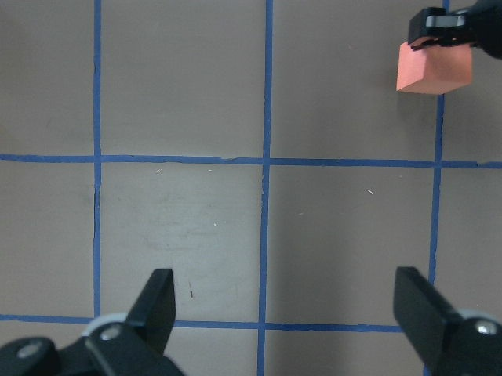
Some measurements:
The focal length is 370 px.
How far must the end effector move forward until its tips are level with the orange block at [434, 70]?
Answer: 28.2 centimetres
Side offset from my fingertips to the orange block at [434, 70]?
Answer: Right by 18.0 centimetres
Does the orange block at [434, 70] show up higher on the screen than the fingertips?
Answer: Yes
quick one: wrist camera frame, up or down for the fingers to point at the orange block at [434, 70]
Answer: Up
